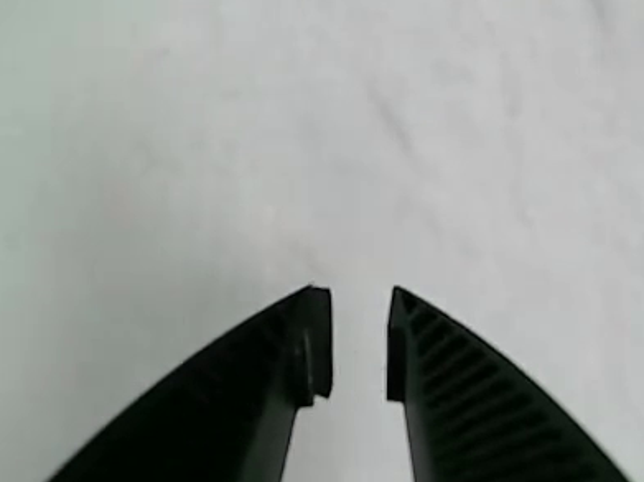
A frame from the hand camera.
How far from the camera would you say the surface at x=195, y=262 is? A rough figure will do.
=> About 8 in.
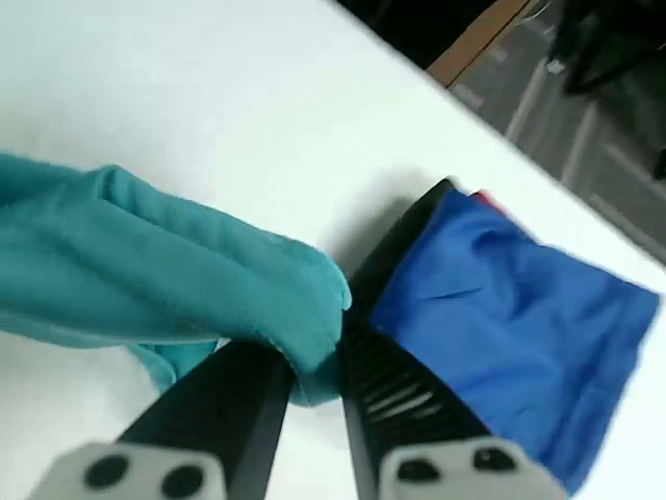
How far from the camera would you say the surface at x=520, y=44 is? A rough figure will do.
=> About 64 in.
